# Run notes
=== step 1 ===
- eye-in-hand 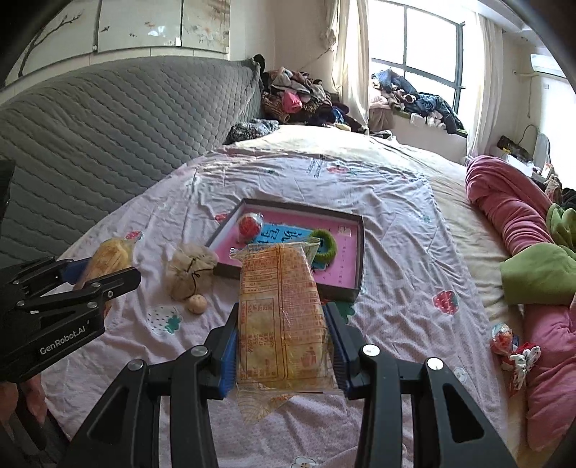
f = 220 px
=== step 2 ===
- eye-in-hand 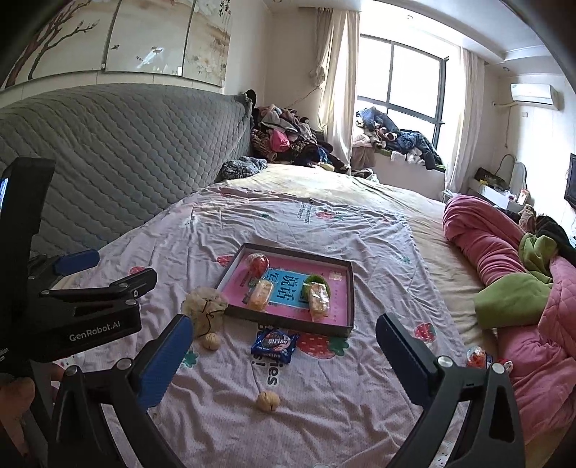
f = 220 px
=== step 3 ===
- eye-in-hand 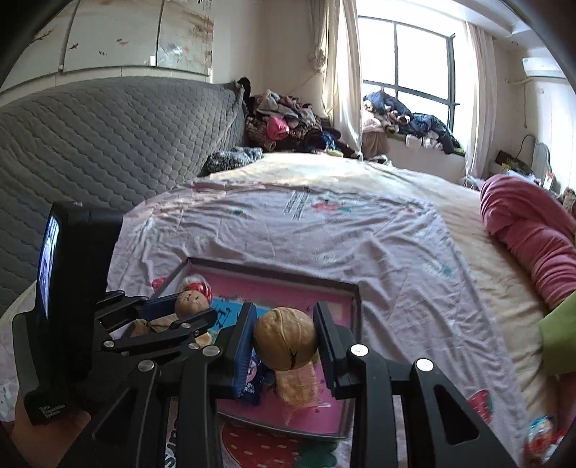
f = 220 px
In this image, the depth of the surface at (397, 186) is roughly 88.9cm.
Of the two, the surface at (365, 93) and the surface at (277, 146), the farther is the surface at (365, 93).
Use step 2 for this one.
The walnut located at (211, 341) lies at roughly 35.6cm from the camera.
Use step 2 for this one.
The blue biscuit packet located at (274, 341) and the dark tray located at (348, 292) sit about 22.7cm from each other.
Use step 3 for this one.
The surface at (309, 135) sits 157.7cm from the camera.
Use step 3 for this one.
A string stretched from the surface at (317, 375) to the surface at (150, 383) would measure 22.2cm.
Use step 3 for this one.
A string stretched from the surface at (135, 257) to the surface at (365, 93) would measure 305.8cm.
